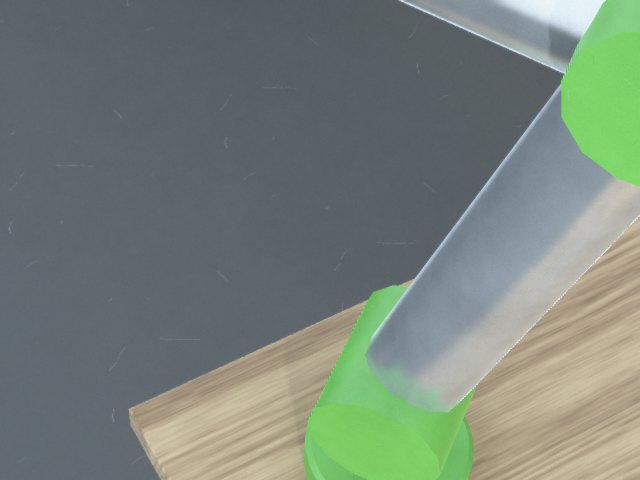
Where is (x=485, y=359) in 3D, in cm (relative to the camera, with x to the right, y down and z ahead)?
(10.1, 7.3, 80.6)

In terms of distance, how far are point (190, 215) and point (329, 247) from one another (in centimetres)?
23.8

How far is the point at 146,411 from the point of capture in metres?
1.031

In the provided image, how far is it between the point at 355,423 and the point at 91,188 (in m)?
1.411

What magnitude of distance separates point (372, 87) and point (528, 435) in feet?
4.670

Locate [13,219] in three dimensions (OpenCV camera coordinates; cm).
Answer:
(-50.4, -3.4, 216.8)

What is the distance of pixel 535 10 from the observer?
1.968 feet

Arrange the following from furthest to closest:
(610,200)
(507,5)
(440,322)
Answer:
1. (440,322)
2. (610,200)
3. (507,5)

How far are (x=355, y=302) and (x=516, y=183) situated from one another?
1423 millimetres

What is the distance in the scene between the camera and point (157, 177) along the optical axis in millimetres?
2238

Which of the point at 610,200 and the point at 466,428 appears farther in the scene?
the point at 466,428

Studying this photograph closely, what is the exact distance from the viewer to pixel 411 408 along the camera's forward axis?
865 mm

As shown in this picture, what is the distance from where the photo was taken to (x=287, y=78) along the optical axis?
2.394m

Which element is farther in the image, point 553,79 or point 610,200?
point 553,79

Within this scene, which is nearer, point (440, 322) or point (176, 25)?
point (440, 322)

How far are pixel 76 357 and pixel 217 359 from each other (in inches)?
8.46

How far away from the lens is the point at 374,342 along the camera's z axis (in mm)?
877

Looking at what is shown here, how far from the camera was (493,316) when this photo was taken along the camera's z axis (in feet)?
2.487

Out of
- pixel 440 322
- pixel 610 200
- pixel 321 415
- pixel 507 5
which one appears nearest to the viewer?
pixel 507 5

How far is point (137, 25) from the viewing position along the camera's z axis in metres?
2.456

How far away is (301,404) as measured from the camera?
1042 millimetres

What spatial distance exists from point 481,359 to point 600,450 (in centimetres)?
27.4

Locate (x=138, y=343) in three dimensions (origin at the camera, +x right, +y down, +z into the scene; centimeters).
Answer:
(-28.0, 16.0, 203.6)
